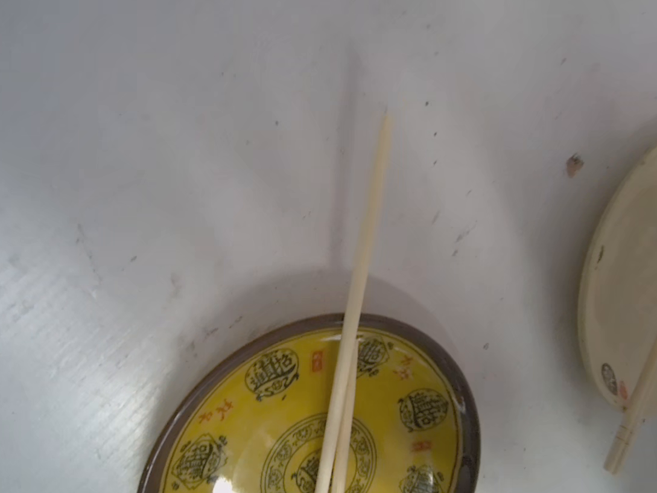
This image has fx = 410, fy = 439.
Q1. Find the depth of the surface at (222, 26). [cm] Round it. Return JSON.
A1. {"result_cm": 15}

Q2. Find which of the surface at (94, 413) and the surface at (382, 178) lies farther from the camera. Return JSON.
A2. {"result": "surface at (382, 178)"}

Q3. How long would a straight line from the surface at (97, 103) to the surface at (309, 73) be? [cm] Round it. Return JSON.
A3. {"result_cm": 8}

Q4. What's the depth of the surface at (97, 103) in this frame? [cm] Round it. Return JSON.
A4. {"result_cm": 14}

Q5. I want to know how far the surface at (400, 92) is from the camera. [cm] Round it. Return JSON.
A5. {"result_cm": 18}

Q6. How much extra distance from the camera does the surface at (487, 325) have compared with the surface at (309, 73)? [cm] Round it. Return JSON.
A6. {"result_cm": 5}

